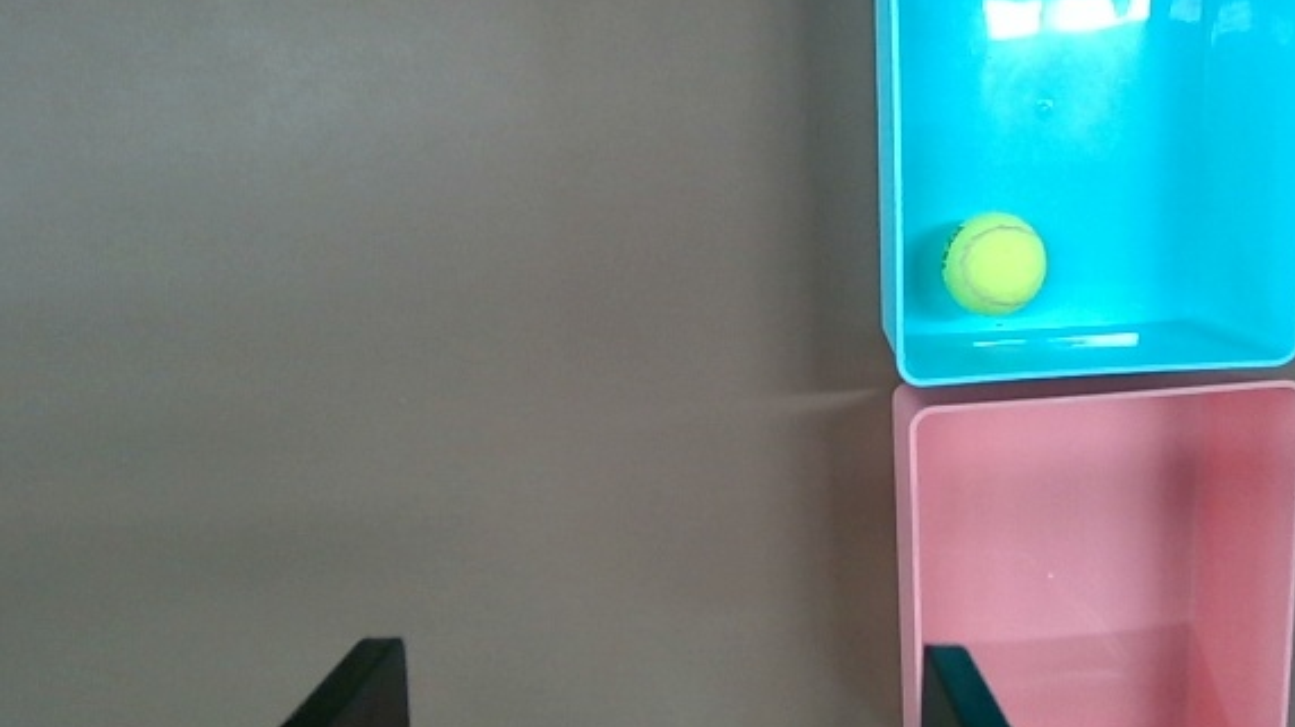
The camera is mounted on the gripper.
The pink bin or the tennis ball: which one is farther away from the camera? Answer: The pink bin
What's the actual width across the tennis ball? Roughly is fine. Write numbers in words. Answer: Sixty-two millimetres
